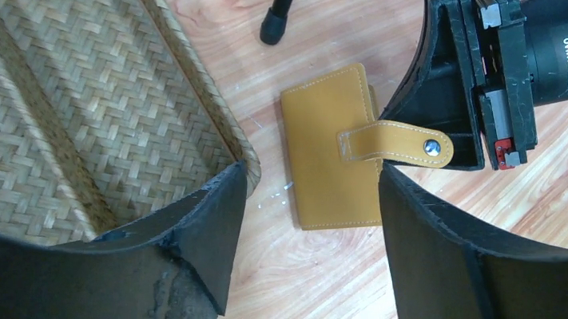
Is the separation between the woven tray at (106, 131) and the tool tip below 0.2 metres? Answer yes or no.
Yes.
